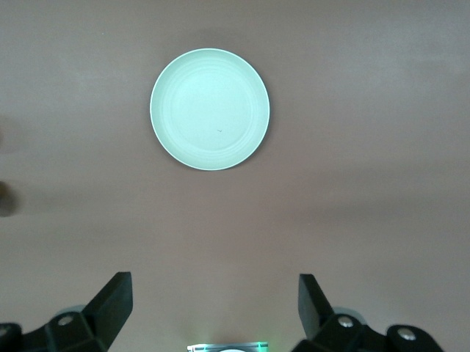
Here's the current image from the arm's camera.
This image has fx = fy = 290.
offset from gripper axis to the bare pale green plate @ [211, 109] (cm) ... 3.6 to the left / 14.5 up
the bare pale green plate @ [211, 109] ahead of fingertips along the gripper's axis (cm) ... 41.3
